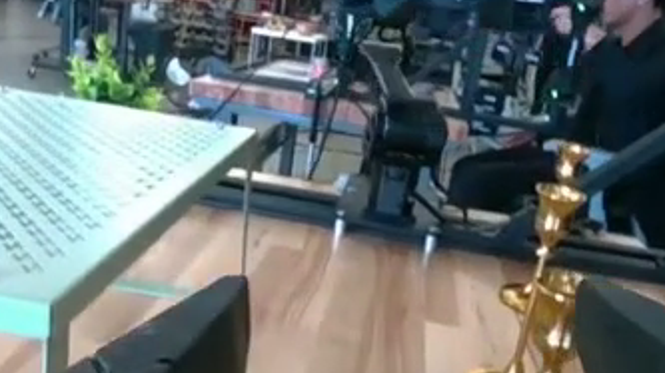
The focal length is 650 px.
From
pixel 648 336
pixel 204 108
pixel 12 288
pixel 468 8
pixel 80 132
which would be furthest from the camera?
pixel 204 108

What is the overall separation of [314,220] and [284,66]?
159.7cm

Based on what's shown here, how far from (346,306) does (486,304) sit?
0.476ft

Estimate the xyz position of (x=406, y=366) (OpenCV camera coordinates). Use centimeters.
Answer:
(5.7, 13.7, 48.9)

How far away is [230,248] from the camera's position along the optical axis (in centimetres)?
66.7

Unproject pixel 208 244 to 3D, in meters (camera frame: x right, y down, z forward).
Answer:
(-0.127, 0.060, 0.670)

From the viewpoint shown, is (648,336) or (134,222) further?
(134,222)

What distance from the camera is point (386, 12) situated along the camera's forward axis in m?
0.57

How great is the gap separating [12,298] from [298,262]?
0.46 meters

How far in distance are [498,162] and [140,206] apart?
1623mm

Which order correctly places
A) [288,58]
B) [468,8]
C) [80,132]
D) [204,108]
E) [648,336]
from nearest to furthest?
1. [648,336]
2. [80,132]
3. [468,8]
4. [204,108]
5. [288,58]

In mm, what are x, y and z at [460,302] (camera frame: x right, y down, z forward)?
(124, 112, 618)

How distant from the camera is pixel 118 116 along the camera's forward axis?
0.48m

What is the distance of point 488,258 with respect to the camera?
29.48 inches

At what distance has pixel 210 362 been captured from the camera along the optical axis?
0.09m

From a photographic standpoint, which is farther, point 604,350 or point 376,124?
point 376,124

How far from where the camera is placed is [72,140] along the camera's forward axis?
0.41m

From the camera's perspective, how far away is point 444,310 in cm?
59.9

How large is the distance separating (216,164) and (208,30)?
3.88 meters

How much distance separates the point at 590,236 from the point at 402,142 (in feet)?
0.99

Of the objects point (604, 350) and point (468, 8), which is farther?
point (468, 8)

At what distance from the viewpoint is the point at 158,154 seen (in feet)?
1.33

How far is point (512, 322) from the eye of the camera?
590 millimetres
